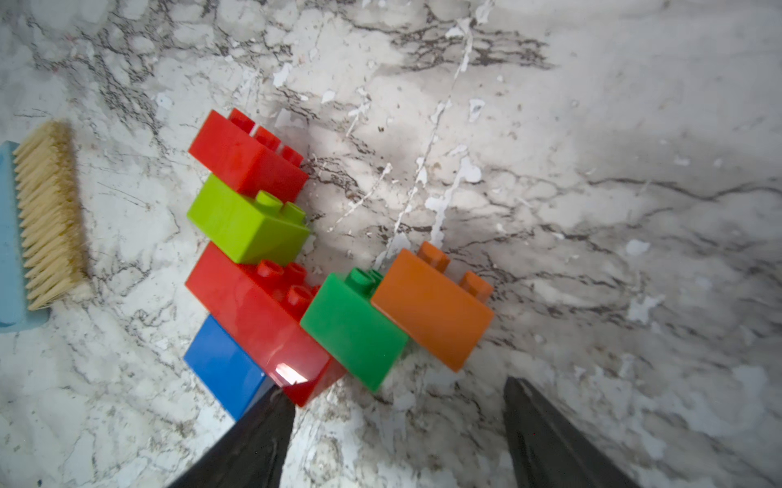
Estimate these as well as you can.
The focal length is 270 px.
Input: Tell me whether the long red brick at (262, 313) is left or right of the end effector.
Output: Should be left.
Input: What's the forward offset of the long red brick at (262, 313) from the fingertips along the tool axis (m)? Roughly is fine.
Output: 0.01 metres forward.
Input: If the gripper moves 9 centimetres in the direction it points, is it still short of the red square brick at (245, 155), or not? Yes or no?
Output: No
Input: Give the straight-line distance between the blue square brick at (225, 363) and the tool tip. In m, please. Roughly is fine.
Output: Something like 0.06 metres.
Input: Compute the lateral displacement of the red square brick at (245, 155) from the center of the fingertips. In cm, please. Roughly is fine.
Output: About 6 centimetres to the left.
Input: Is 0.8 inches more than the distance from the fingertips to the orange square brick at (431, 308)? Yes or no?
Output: No
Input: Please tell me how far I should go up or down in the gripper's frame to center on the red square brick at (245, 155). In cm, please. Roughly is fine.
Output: You'd move 7 centimetres up.
